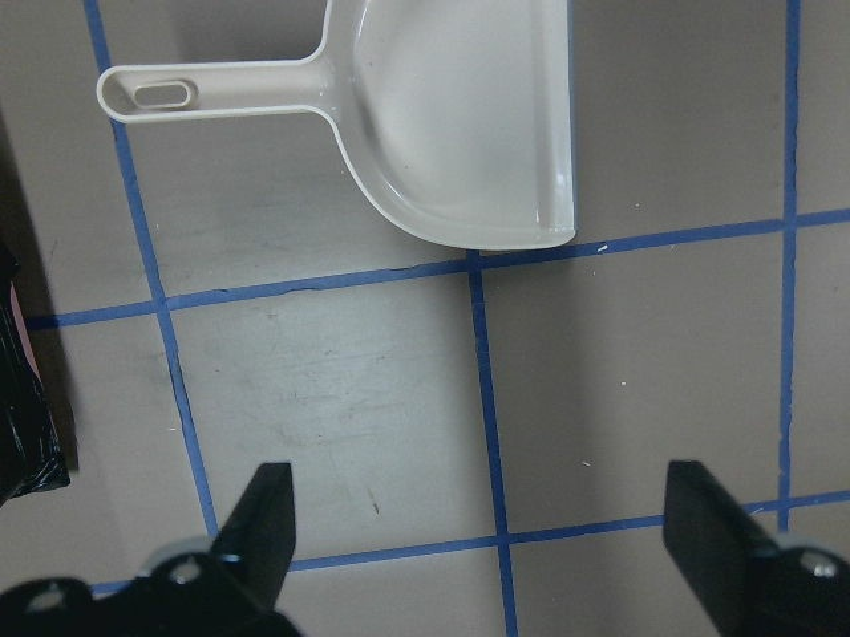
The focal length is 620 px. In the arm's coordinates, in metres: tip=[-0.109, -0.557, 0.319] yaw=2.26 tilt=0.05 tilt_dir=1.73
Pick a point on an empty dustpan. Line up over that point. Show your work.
Empty dustpan: pixel (465, 120)
Going straight down, the gripper lands at: (443, 272)
Error right in the picture ≈ 0.017 m
Error up in the picture ≈ 0.110 m
Picture right, in the arm's axes = (cos(yaw), sin(yaw)) = (cos(2.26), sin(2.26)) = (-0.636, 0.772)
Picture up, in the arm's axes = (-sin(yaw), cos(yaw)) = (-0.772, -0.636)
Move = error right × picture right + error up × picture up = 0.017 × (-0.636, 0.772) + 0.110 × (-0.772, -0.636) = (-0.096, -0.057) m
New position = tip + move = (-0.109, -0.557) + (-0.096, -0.057) = (-0.205, -0.614) m
Distance to move = √((-0.096)² + (-0.057)²) = 0.112 m
Lined up before moving (within 0.02 m)? 0.112 ≥ 0.02, so no
